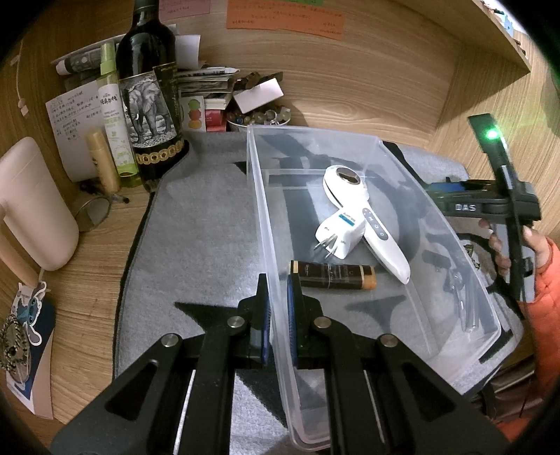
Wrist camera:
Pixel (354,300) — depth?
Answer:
I'd estimate 17.3 cm.
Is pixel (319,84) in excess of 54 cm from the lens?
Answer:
No
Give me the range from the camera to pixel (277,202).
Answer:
About 24.3 cm from the camera.
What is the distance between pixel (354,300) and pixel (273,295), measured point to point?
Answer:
About 10.5 cm, straight-line.
